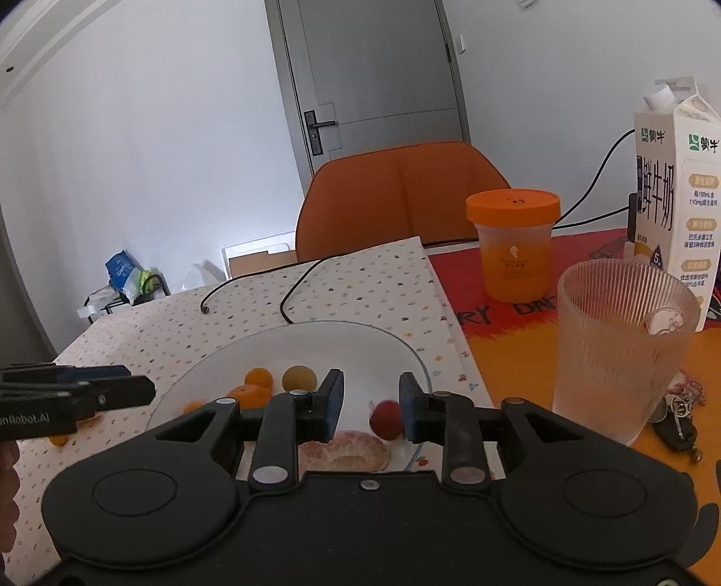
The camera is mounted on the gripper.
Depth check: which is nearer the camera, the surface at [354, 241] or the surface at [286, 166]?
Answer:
the surface at [354, 241]
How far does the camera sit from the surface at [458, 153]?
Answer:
67.0 cm
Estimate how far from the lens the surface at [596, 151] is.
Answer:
63.4 cm
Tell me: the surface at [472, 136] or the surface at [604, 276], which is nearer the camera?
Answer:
the surface at [604, 276]
